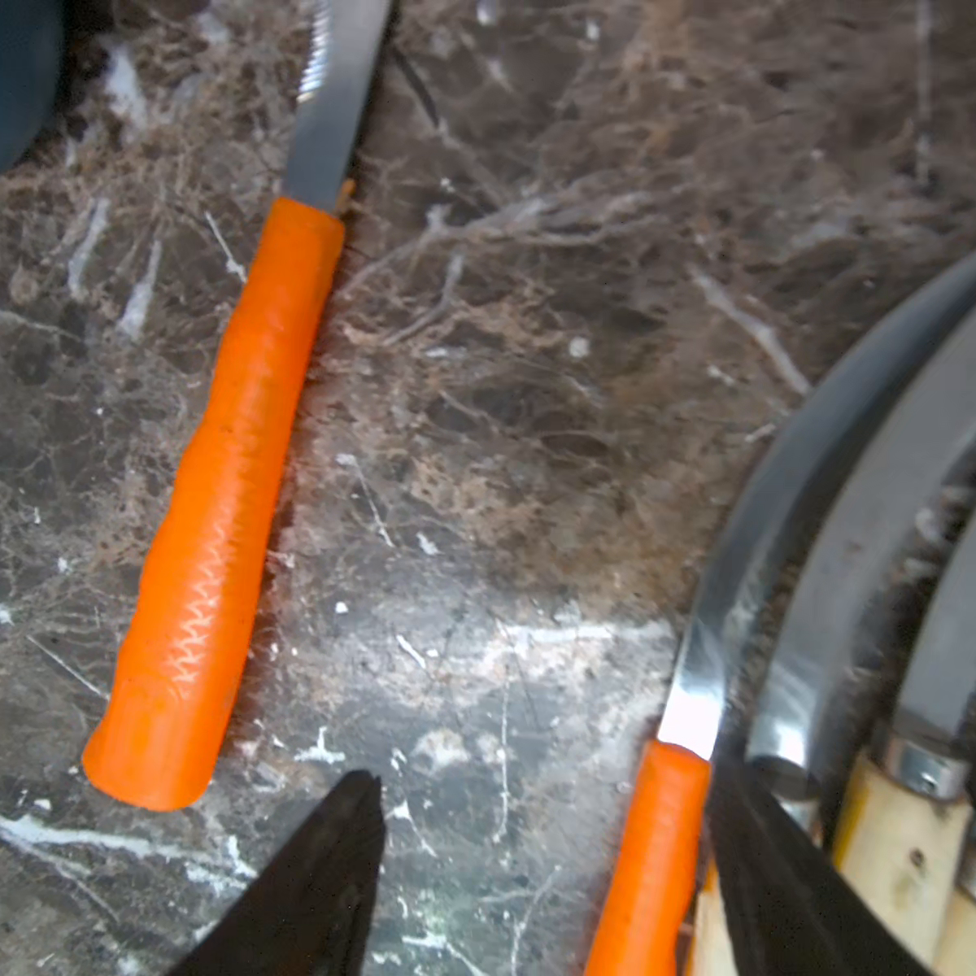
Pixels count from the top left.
Are my fingertips within 5 in of the orange-handled sickle at [224, 507]?
=> yep
